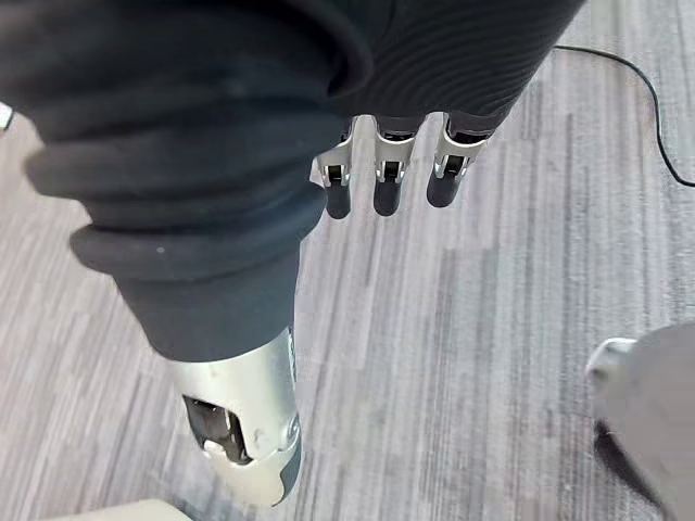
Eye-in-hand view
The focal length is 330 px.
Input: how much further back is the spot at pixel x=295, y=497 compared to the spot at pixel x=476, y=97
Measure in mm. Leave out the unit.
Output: 619
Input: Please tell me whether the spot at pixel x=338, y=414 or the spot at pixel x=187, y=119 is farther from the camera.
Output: spot at pixel x=338, y=414
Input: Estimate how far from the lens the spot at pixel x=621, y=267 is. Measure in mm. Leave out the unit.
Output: 511
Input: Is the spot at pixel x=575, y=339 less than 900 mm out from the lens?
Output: Yes.
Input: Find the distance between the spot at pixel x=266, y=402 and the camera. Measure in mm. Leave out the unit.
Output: 67
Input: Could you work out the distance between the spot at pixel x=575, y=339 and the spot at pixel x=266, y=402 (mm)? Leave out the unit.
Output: 595
